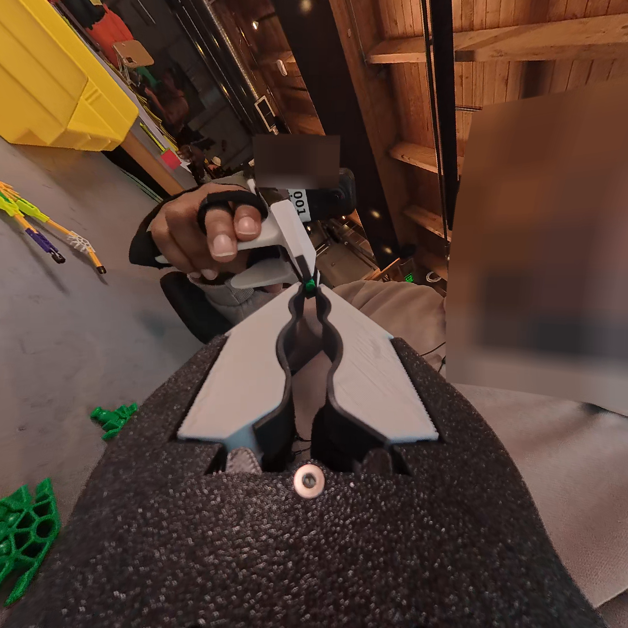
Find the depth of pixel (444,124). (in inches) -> 110.3
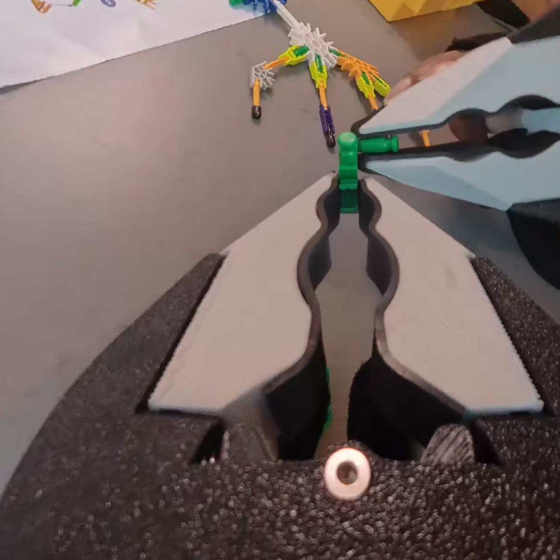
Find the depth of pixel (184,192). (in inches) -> 7.4
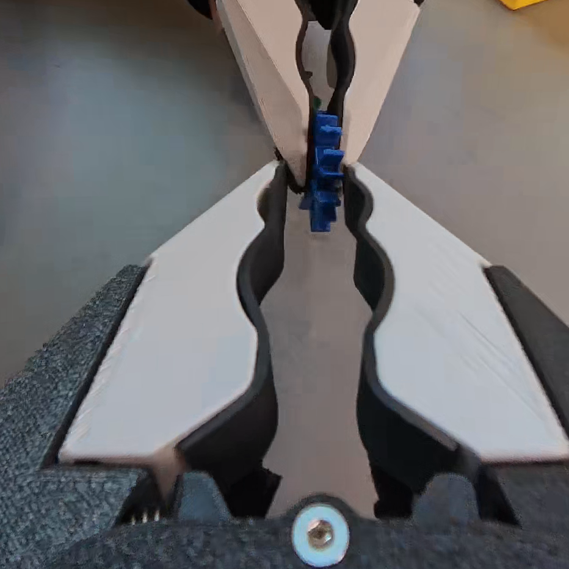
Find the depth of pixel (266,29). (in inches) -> 5.4
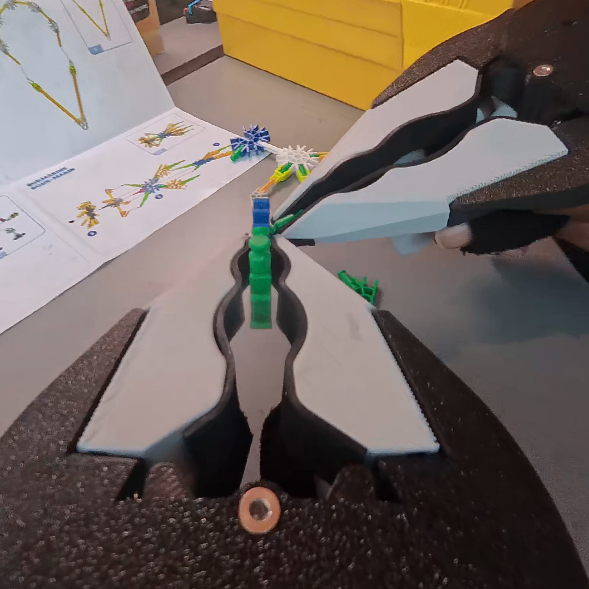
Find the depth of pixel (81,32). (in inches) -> 12.1
